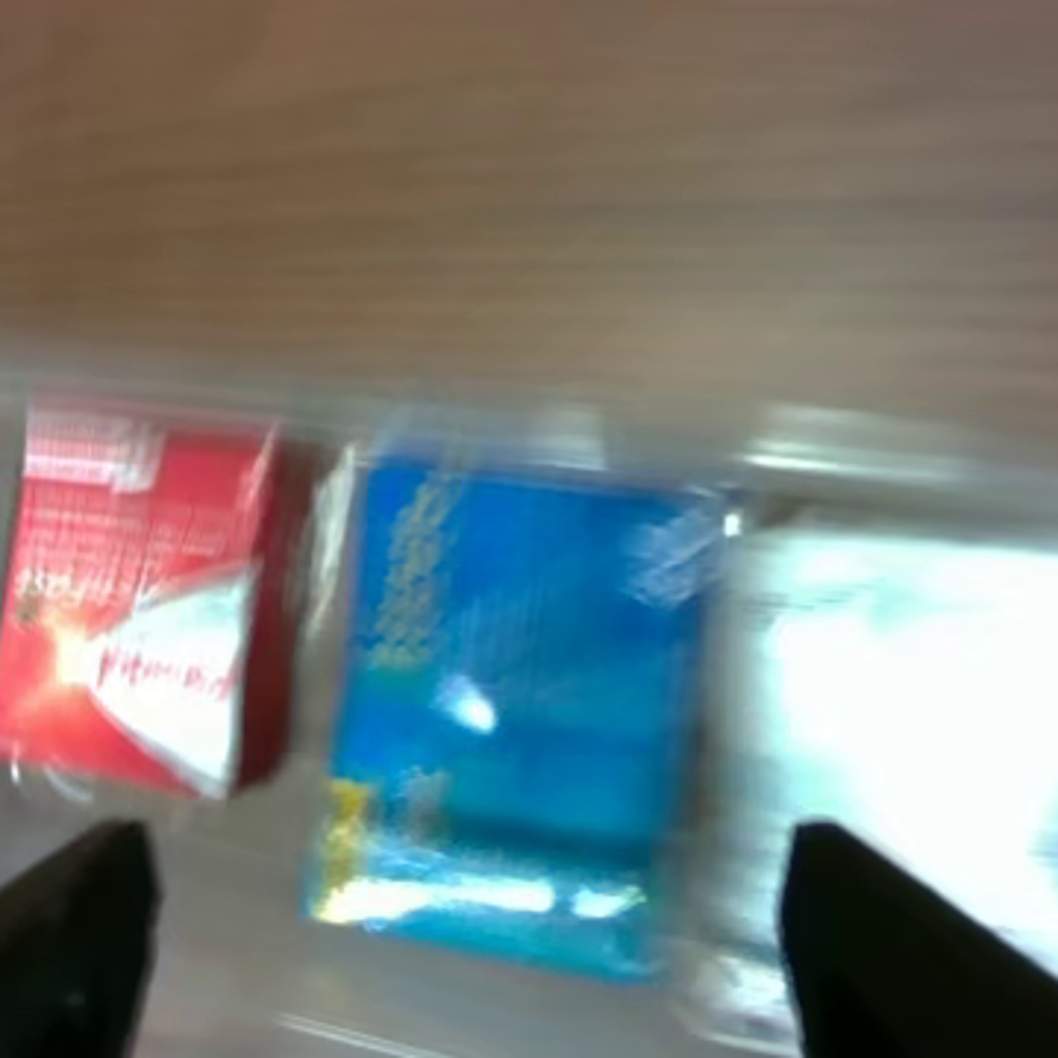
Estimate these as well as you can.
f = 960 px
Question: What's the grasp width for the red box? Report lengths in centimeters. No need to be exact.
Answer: For the red box, the width is 8 cm.

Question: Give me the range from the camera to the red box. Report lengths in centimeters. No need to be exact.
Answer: The scene depth at the red box is 24 cm.

